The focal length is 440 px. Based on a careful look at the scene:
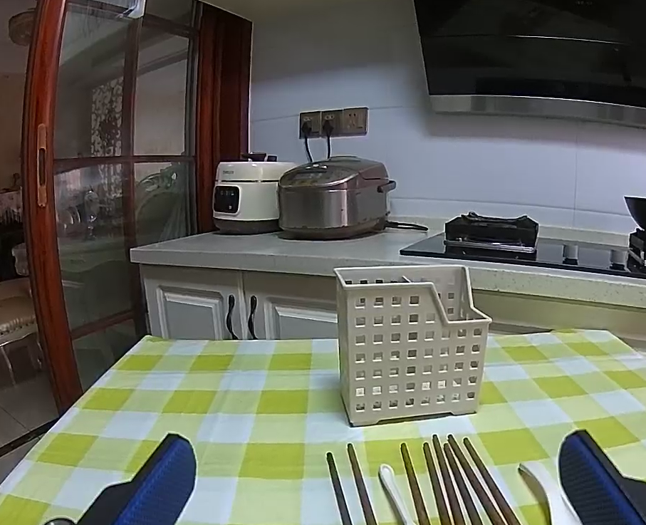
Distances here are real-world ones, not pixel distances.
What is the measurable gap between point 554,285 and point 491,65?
70.7 centimetres

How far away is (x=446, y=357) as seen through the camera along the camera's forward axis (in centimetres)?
41.8

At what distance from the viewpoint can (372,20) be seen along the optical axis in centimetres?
136.4

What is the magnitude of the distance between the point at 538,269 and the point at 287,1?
1.27 meters

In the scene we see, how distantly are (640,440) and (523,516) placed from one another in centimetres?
18.9

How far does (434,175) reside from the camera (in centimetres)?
135.9

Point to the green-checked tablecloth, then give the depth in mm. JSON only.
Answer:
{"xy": [252, 416], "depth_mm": 452}

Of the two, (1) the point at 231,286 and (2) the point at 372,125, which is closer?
(1) the point at 231,286

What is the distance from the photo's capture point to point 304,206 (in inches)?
44.98

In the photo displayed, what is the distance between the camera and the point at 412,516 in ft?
0.95

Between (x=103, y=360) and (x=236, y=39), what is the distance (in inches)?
50.28

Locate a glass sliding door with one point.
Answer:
(117, 167)

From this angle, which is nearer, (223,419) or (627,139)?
(223,419)

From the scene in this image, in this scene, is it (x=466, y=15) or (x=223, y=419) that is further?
(x=466, y=15)

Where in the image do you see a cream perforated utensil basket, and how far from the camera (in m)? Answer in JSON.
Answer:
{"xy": [412, 362], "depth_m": 0.416}

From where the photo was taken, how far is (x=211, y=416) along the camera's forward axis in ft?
1.49

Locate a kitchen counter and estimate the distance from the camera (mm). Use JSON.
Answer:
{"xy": [523, 266], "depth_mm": 765}

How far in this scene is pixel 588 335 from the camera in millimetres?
648

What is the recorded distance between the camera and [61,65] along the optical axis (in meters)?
1.03

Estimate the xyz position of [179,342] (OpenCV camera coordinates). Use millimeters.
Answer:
(-236, 124, 684)

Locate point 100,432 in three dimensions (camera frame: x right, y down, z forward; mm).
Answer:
(-249, 175, 411)
